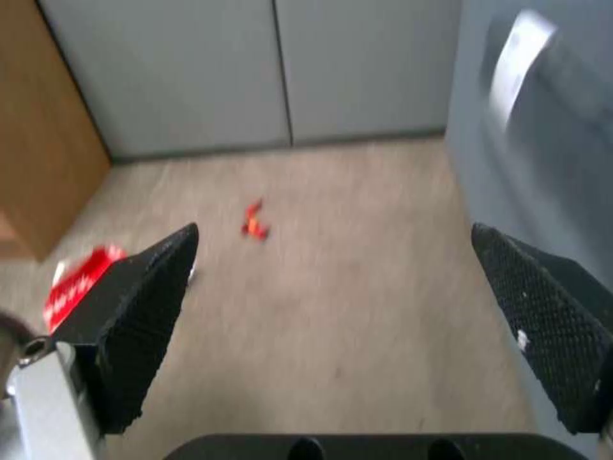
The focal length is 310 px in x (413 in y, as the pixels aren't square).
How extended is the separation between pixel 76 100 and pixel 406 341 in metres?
0.953

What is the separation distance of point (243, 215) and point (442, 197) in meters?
0.476

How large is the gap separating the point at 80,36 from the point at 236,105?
406 millimetres

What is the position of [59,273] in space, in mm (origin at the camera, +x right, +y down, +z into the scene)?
(-571, 75, 708)

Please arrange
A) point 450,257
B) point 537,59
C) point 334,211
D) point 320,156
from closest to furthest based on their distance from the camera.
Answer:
1. point 537,59
2. point 450,257
3. point 334,211
4. point 320,156

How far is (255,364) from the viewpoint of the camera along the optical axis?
0.521m

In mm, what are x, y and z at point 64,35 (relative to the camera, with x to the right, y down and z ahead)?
(-624, -373, 791)

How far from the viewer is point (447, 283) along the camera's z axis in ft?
1.893

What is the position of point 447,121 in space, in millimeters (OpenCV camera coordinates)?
(370, -217, 825)

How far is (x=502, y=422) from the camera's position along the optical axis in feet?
1.394

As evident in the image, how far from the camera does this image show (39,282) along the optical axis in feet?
2.297

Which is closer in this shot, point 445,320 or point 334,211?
point 445,320

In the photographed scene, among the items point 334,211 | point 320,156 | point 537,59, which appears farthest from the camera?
point 320,156

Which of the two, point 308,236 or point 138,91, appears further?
point 138,91

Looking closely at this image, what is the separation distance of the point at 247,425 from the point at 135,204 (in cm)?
60.3

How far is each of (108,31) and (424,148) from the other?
85.1cm

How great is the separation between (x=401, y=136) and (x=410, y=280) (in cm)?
39.2

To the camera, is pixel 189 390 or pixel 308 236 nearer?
pixel 189 390

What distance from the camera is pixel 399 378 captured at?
48.0 cm

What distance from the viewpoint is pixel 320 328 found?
0.549 meters

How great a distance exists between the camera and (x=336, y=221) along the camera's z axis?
0.720 m

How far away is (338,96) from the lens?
820 millimetres

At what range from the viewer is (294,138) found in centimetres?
90.1
